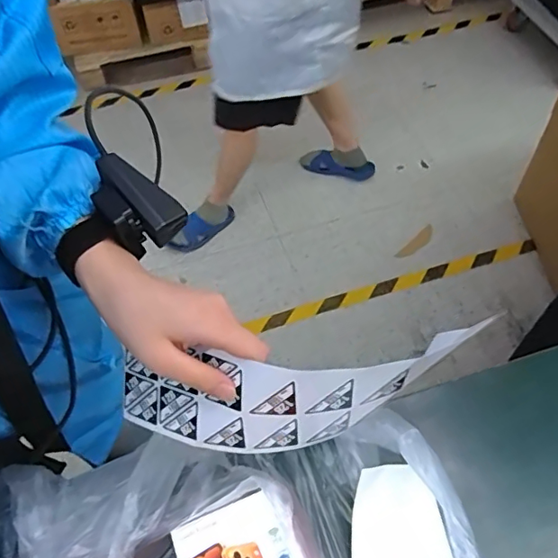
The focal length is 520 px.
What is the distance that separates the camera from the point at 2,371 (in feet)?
1.366

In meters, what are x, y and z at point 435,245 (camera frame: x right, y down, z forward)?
(0.466, -0.101, 1.557)

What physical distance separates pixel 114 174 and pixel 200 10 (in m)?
1.830

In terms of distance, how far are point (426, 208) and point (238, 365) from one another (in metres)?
1.418

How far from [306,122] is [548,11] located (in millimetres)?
1107

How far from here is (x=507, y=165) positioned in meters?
1.707

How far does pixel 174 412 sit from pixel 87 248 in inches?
5.39

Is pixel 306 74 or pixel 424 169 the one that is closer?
pixel 306 74

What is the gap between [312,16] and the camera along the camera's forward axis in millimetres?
1113

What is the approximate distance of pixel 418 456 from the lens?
1.381ft

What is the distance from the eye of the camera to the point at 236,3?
3.534 ft

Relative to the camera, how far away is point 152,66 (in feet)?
6.804

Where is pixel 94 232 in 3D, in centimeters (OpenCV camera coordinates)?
(-13.1, -3.3, 36.8)

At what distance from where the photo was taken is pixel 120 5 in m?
1.894

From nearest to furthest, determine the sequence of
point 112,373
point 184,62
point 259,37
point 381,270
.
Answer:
point 112,373, point 259,37, point 381,270, point 184,62

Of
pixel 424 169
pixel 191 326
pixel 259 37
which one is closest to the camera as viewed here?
pixel 191 326

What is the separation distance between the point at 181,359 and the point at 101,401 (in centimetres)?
33.3

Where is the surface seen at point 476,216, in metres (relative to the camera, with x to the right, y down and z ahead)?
(0.600, -0.190, 1.588)

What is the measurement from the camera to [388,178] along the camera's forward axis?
1.753 m

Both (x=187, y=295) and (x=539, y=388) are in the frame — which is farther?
(x=539, y=388)

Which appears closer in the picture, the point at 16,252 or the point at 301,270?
the point at 16,252

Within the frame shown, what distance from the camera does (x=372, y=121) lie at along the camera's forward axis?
2017mm

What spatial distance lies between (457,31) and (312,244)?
4.386 feet
